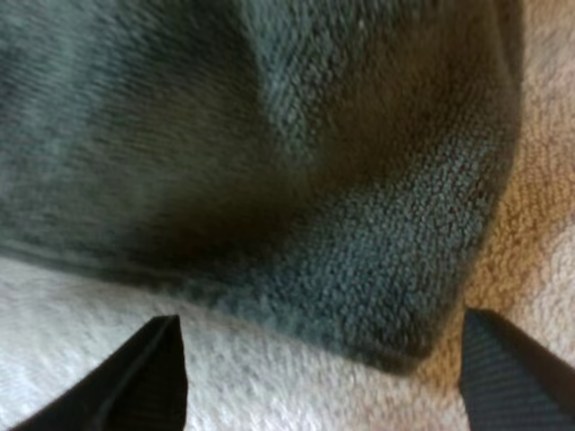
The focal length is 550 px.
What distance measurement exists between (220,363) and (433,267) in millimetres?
65

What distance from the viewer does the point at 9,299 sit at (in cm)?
16.2

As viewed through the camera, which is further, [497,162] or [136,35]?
[497,162]

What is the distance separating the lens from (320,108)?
131 millimetres

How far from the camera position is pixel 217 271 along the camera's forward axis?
5.77 inches

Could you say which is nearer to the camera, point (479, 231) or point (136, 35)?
point (136, 35)

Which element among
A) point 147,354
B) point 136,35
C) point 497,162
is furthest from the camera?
point 497,162

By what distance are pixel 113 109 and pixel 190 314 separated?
6.3cm

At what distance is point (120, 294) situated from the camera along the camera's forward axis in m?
0.161

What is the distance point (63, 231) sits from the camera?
0.135 meters

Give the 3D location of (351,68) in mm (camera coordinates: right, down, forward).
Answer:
(13, -36, 128)

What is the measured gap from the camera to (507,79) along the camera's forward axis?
0.152 metres

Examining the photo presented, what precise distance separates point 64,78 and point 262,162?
0.049 meters

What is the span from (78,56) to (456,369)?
12.4 cm

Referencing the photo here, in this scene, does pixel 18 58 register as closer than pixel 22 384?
Yes

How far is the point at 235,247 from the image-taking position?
14.6 centimetres

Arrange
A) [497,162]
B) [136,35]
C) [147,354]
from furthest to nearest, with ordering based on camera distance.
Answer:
1. [497,162]
2. [136,35]
3. [147,354]

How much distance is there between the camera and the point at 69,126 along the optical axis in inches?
4.93

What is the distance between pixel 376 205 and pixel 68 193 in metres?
0.077

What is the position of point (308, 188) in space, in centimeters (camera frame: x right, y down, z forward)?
(0.4, -0.9, 14.2)

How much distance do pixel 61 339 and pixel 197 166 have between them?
0.069 meters

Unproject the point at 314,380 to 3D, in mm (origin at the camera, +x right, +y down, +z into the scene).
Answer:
(6, 44, 154)

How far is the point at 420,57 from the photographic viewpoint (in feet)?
0.438
